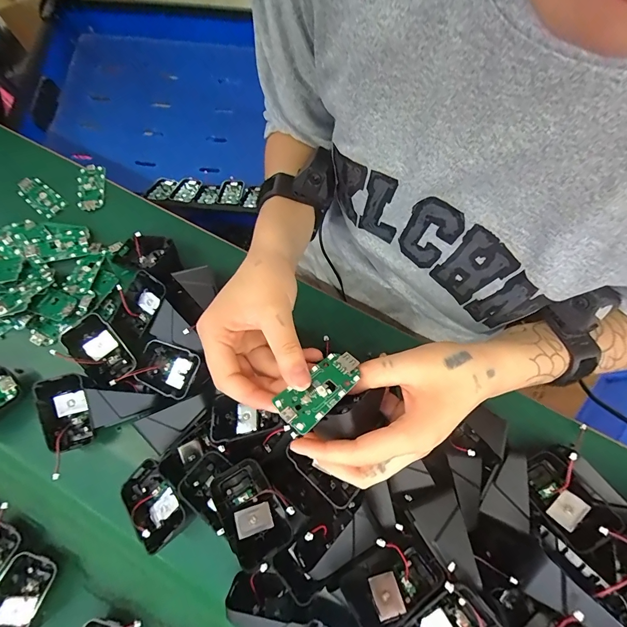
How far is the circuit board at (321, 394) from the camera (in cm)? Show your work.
Edge pixels: (283, 421), (358, 361)
Physical span: about 6.5 cm
Apparent span = sqrt((358 - 283)^2 + (421 - 361)^2) = 96 px
Focal length: about 350 px
Distance from the camera = focal length * physical span / apparent span = 350 * 6.5 / 96 = 23.7 cm
